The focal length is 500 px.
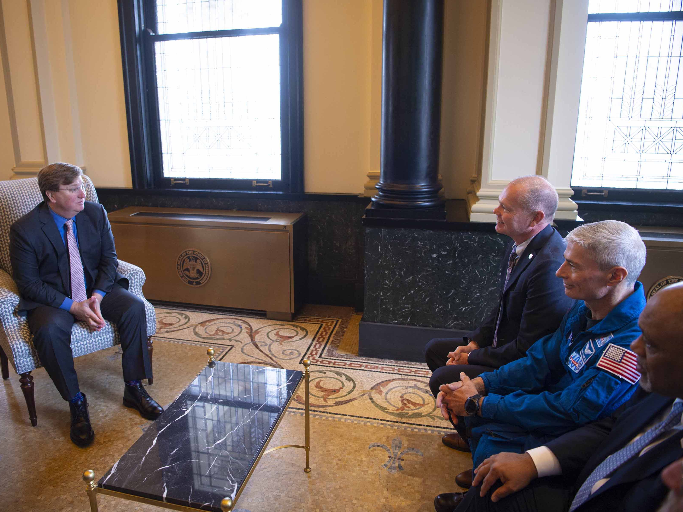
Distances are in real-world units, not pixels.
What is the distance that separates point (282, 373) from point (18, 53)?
12.7 ft

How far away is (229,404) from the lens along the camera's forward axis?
1982 millimetres

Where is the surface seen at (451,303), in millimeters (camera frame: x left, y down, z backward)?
(-666, 288, -3027)

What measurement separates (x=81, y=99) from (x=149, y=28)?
0.88 meters

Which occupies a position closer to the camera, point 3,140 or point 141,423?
point 141,423

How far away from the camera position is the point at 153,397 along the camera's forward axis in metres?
2.72

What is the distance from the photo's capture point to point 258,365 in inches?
117

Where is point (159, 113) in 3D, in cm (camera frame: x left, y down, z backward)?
(154, -121, -424)

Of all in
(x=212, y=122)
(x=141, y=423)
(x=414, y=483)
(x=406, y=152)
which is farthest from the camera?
(x=212, y=122)

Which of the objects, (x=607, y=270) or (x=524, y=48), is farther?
(x=524, y=48)

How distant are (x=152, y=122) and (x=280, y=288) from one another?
1.88m

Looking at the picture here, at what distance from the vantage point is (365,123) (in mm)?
3752

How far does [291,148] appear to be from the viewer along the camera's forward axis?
3.93 meters

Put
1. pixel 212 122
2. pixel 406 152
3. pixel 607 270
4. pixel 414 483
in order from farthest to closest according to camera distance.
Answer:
pixel 212 122 > pixel 406 152 > pixel 414 483 > pixel 607 270

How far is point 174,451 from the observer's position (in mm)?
1686

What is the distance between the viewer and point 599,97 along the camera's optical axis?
3393 millimetres

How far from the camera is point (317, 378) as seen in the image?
294 centimetres

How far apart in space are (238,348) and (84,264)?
1110 mm

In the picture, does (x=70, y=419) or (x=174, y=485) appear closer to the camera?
(x=174, y=485)

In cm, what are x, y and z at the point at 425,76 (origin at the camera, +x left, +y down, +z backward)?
(-49, -105, -291)

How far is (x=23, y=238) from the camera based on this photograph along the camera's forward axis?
2.44 m

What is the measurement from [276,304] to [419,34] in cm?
208

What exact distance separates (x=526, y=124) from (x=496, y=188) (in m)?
0.40
